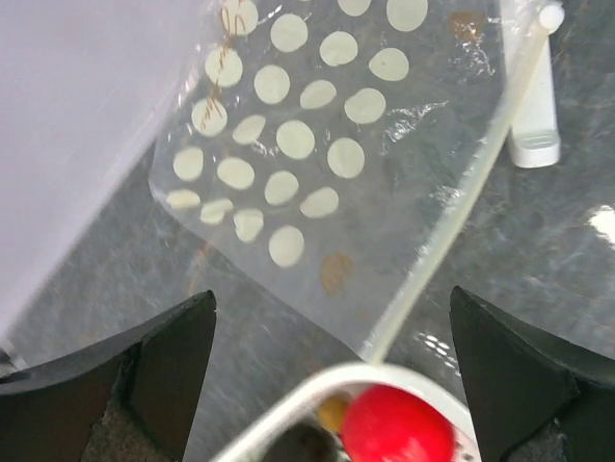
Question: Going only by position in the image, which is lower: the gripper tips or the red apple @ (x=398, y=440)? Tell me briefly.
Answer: The red apple @ (x=398, y=440) is lower in the image.

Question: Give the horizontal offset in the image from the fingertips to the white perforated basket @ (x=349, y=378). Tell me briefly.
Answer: Maybe 1.0 centimeters right.

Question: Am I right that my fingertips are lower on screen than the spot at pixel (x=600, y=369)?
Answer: No.

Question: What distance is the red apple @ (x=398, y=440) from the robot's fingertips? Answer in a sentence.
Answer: Distance is 15.2 centimeters.

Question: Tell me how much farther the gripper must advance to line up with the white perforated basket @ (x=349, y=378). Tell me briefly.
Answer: Something like 1.8 centimeters.

